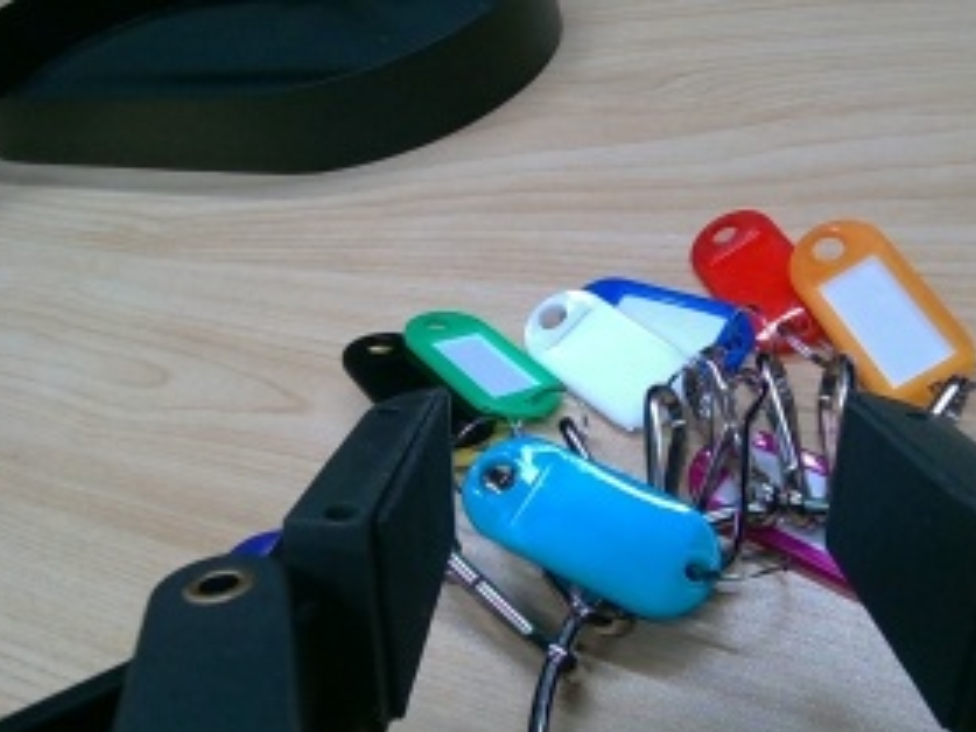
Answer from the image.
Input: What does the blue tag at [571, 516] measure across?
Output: About 2.1 cm
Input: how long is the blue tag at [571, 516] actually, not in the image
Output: About 4.8 cm
